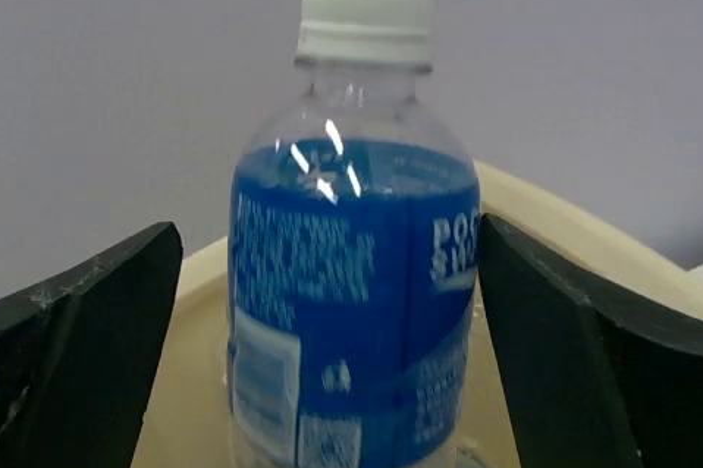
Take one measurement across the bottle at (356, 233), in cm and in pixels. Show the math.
Actual span ≈ 5.6 cm
Opposite edges: (229, 232), (479, 235)
Span in pixels = √((479 − 229)² + (235 − 232)²) = 250 px
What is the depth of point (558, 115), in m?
0.47
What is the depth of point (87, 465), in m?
0.10
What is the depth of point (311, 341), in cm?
11.7
